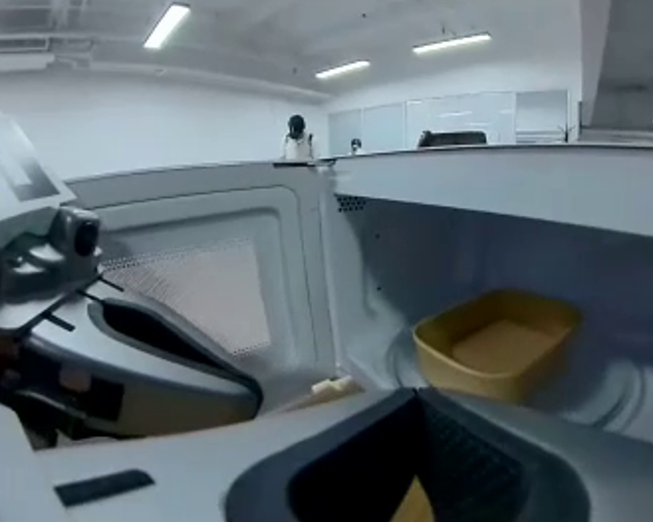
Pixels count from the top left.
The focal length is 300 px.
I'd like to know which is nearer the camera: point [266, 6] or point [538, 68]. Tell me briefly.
Of point [266, 6] and point [538, 68], the one in front from the camera's view is point [538, 68].
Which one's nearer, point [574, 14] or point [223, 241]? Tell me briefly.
From the camera's viewpoint, the closer of point [574, 14] and point [223, 241] is point [223, 241].
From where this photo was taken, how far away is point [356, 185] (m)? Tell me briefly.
Relative to the camera, point [356, 185] sits at a depth of 0.24 metres.
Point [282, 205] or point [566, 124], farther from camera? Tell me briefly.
Of point [282, 205] and point [566, 124], the one with the larger depth is point [566, 124].
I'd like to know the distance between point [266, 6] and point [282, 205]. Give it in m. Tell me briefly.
Between point [266, 6] and point [282, 205], the distance is 5.33 metres.
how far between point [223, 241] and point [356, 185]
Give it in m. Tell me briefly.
A string stretched from point [223, 241] to point [356, 185] would measure 0.12 metres.
